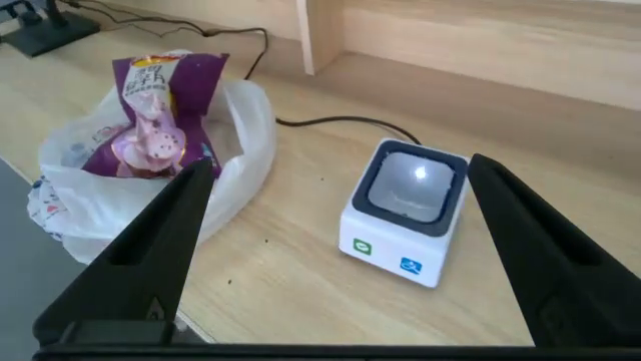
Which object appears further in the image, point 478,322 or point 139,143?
point 139,143

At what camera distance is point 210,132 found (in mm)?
498

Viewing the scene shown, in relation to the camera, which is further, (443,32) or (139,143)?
(443,32)

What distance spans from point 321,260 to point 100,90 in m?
0.59

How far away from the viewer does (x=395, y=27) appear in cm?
54.9

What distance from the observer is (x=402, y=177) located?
1.042 feet

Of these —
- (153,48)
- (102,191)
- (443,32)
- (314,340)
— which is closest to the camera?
(314,340)

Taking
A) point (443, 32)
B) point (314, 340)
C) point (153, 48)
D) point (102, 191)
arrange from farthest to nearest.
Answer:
point (153, 48)
point (443, 32)
point (102, 191)
point (314, 340)

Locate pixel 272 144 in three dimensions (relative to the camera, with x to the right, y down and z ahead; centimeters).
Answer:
(-5.8, -4.4, 40.2)

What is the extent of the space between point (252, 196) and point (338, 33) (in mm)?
377

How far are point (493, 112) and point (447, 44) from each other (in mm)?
137

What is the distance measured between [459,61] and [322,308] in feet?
1.45

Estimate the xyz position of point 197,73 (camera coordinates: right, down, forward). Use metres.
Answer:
(-0.168, -0.146, 0.447)

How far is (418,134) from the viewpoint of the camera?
0.45m

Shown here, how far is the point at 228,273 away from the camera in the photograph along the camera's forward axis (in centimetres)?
33.3

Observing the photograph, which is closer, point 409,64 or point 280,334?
point 280,334

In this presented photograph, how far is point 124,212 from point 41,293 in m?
1.49

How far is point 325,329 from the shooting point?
287 millimetres

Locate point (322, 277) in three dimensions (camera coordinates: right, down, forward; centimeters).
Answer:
(0.1, 9.4, 32.0)

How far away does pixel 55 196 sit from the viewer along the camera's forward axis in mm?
367

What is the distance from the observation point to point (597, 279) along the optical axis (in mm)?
71

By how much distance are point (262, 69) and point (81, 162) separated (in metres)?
0.34

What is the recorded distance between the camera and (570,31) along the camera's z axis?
1.387ft
